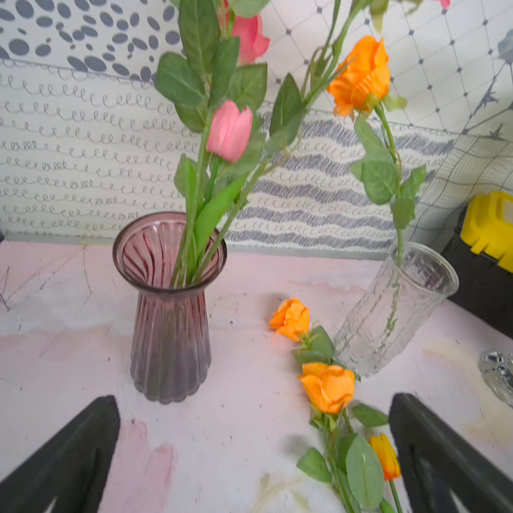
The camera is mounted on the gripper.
For my lab report, what is the width of the pink tulip at (x=231, y=124)?
a: 7.0 centimeters
b: 3.2 centimeters
c: 1.4 centimeters
d: 0.7 centimeters
Answer: b
Where along the depth axis is the pink tulip at (x=231, y=124), counting from the camera?
a: 12.8 centimeters
b: 7.2 centimeters
c: 22.8 centimeters
d: 40.7 centimeters
Answer: c
